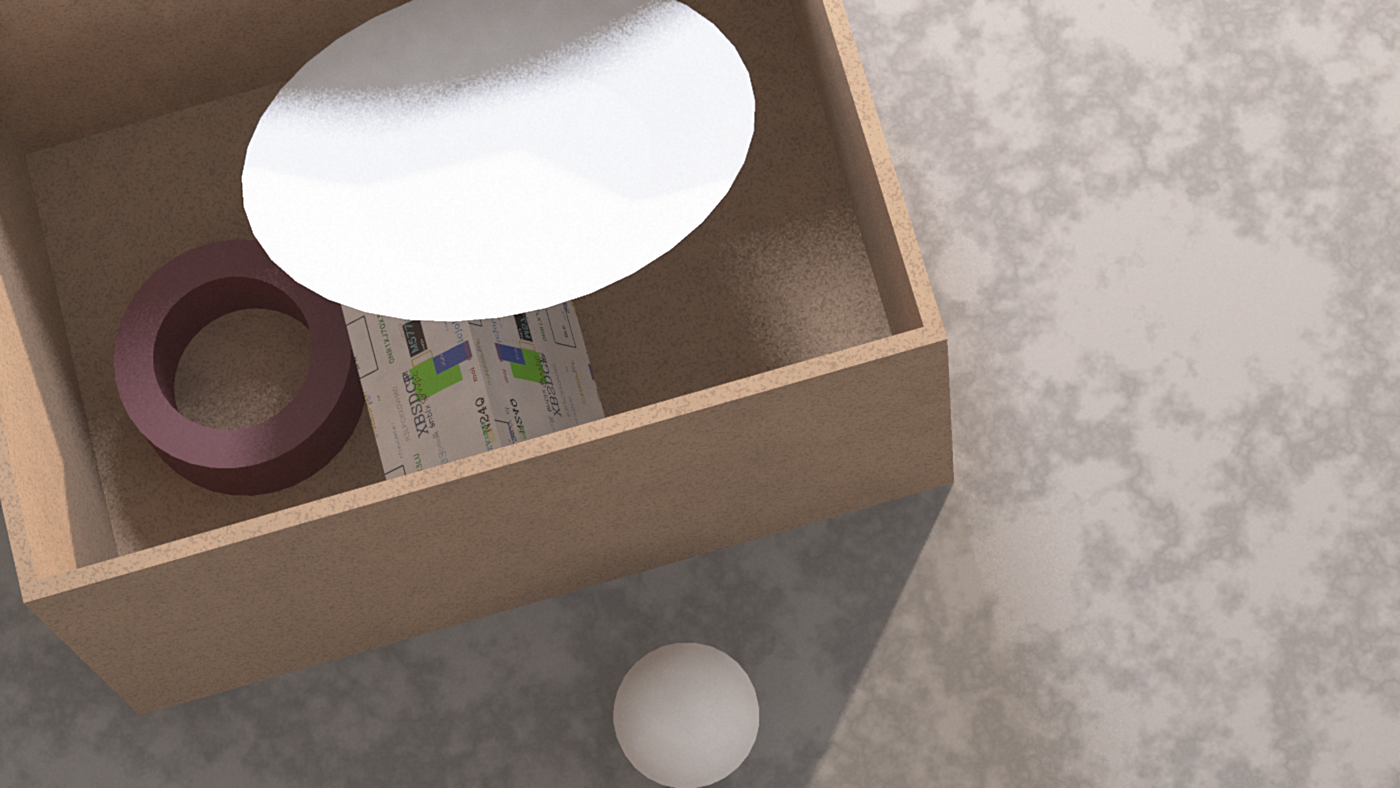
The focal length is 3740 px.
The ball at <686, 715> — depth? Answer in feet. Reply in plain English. Around 5.5 feet.
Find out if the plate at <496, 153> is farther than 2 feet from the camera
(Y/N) Y
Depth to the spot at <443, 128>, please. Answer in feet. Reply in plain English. Maybe 5.6 feet.
